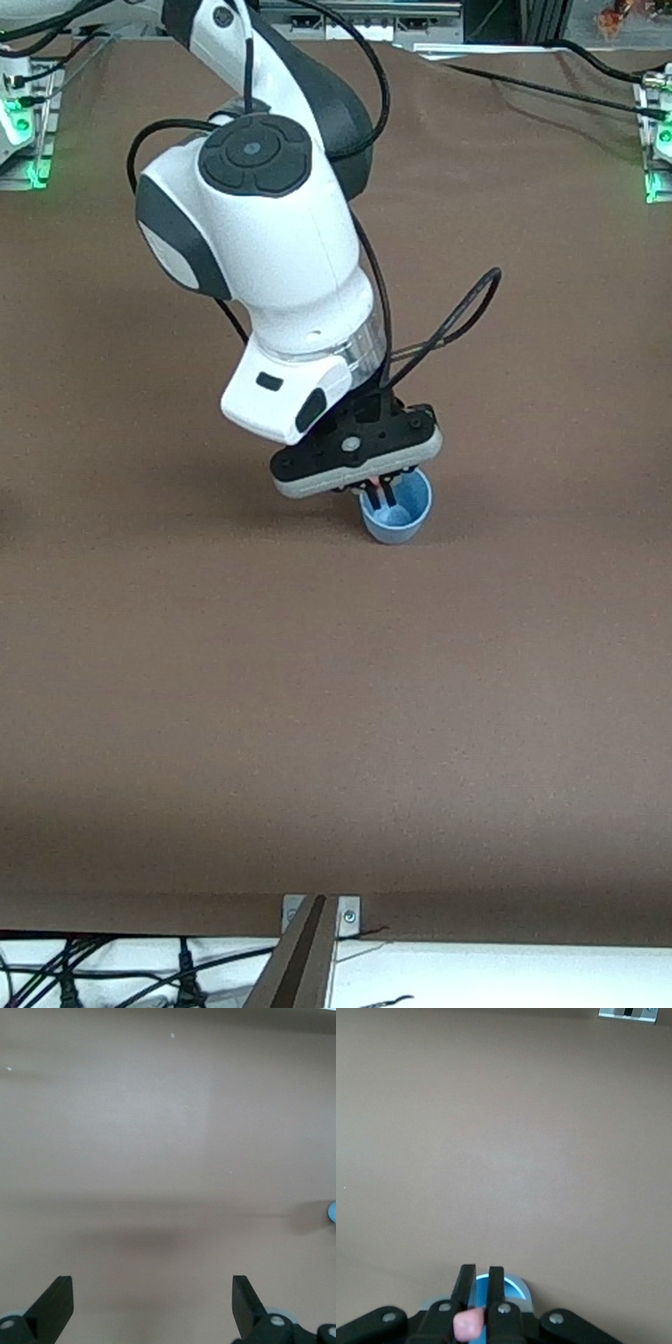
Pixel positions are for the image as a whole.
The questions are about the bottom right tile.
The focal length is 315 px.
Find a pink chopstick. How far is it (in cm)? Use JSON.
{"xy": [469, 1325], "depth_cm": 10.9}
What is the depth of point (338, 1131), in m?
0.499
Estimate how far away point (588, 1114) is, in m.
0.432
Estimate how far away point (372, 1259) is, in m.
0.446
